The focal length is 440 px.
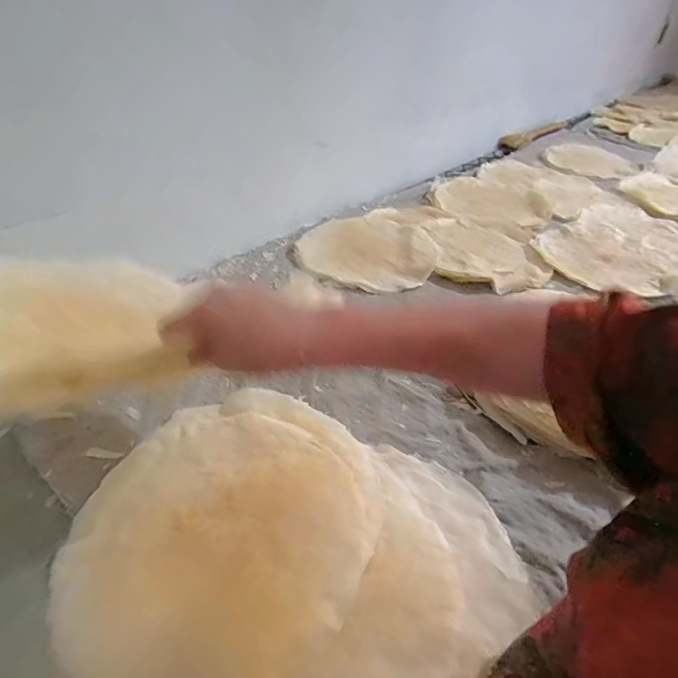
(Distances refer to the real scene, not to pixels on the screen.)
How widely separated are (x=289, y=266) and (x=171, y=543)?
755 millimetres

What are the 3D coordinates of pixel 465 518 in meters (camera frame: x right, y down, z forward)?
(0.177, 0.253, 0.616)

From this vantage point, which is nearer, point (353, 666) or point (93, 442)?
point (353, 666)

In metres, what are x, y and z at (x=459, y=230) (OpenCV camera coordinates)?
(0.357, -0.323, 1.302)

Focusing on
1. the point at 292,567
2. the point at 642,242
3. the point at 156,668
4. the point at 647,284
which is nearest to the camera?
the point at 156,668

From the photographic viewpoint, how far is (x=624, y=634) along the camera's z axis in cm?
23.0

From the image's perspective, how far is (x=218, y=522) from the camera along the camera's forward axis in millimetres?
577

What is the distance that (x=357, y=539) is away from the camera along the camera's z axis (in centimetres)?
56.9

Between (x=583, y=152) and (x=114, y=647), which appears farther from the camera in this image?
(x=583, y=152)

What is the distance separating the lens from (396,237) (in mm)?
1239

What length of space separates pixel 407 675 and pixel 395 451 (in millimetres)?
291

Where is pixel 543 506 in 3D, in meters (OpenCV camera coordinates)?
(0.297, 0.244, 0.638)

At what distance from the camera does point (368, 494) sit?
2.044ft

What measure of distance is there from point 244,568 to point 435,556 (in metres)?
0.242

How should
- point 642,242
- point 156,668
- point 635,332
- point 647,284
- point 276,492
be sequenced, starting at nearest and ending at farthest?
point 635,332, point 156,668, point 276,492, point 647,284, point 642,242

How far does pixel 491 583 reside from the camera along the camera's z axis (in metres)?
0.543

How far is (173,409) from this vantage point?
74.8 cm

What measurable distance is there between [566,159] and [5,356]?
6.288 feet

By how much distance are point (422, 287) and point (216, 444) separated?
0.628 meters

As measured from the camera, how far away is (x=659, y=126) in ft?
6.298

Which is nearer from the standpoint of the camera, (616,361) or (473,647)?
(616,361)

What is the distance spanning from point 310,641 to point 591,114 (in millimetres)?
2431
